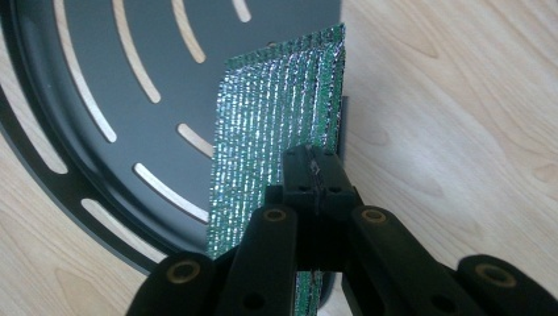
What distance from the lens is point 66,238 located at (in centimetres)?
19.7

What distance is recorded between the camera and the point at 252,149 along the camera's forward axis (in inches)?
6.30

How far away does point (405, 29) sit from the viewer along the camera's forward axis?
7.38 inches

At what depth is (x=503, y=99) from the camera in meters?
0.19

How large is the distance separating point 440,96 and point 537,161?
0.08 m

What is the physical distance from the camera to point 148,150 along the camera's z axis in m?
0.19

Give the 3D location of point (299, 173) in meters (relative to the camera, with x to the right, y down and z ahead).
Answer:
(0.007, 0.005, 0.093)

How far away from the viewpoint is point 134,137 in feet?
0.63

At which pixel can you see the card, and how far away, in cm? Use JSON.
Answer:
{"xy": [277, 138], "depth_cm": 14.7}

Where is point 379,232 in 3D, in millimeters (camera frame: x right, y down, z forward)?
(24, 17, 66)

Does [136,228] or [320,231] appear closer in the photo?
[320,231]

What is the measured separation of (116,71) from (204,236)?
0.13 meters

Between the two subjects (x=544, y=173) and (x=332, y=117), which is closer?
(x=332, y=117)

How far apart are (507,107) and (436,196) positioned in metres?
0.07

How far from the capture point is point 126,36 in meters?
0.19

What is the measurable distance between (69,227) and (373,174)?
211 millimetres

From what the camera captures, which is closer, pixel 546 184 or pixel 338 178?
pixel 338 178

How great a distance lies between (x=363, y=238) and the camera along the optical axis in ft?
0.21
